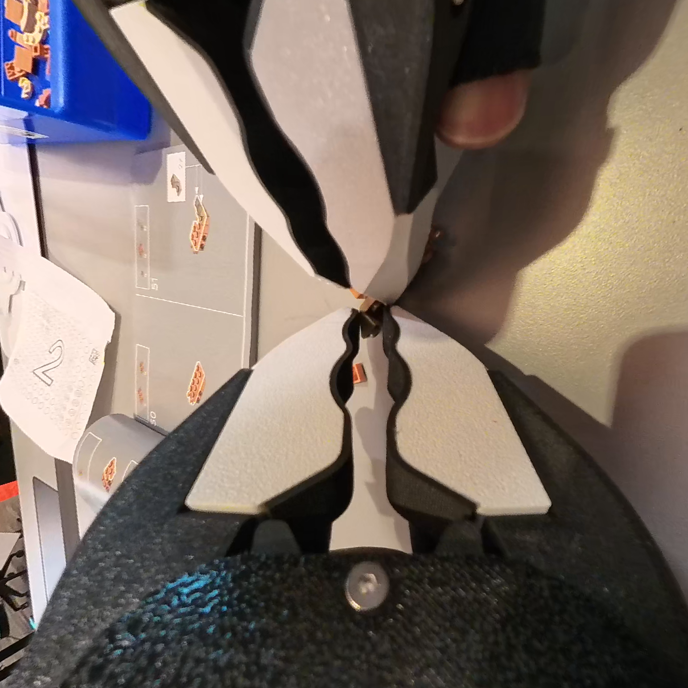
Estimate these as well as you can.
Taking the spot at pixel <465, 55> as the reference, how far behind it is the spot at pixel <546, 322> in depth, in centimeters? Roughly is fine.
5 centimeters.
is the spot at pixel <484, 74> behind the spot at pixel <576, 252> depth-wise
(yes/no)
No.
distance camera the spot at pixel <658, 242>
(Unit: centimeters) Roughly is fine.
9 centimeters.
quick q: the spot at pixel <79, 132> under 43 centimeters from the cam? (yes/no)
Yes.
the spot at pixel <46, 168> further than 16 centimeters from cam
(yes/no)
Yes.
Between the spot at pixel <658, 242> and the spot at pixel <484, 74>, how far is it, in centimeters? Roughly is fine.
7 centimeters.
